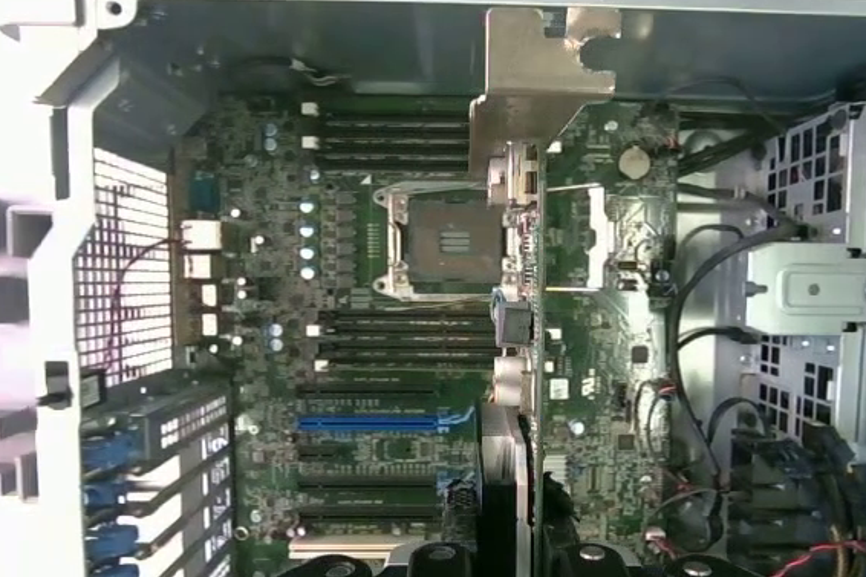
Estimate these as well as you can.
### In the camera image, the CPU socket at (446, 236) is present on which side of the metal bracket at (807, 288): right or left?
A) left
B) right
A

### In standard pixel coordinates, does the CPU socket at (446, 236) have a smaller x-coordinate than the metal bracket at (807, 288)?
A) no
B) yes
B

